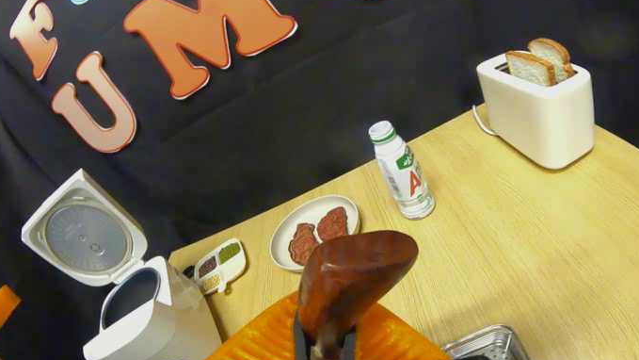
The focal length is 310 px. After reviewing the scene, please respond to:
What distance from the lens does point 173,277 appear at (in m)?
0.479

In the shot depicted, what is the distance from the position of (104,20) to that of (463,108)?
99.6 centimetres

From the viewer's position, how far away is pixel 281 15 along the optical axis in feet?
1.880

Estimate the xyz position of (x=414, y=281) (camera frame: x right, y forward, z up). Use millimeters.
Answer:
(135, 395, -166)

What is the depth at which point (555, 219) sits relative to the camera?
1.069ft

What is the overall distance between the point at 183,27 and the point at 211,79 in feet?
0.539

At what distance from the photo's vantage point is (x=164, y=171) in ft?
2.586

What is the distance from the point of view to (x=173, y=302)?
395mm

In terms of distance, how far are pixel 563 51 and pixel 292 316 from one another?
48.8 cm

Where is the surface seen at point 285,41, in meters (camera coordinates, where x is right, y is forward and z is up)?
(-0.078, 0.611, 0.351)

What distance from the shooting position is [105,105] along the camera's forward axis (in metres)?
0.660

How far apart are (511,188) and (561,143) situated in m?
0.121

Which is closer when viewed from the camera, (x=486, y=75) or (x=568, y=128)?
(x=568, y=128)

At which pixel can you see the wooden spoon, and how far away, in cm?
[353, 273], 8.0 cm

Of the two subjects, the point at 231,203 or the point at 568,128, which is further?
the point at 231,203

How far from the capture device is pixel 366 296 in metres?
0.087

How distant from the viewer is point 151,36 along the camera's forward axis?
1.864 feet

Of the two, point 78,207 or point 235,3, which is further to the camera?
point 235,3
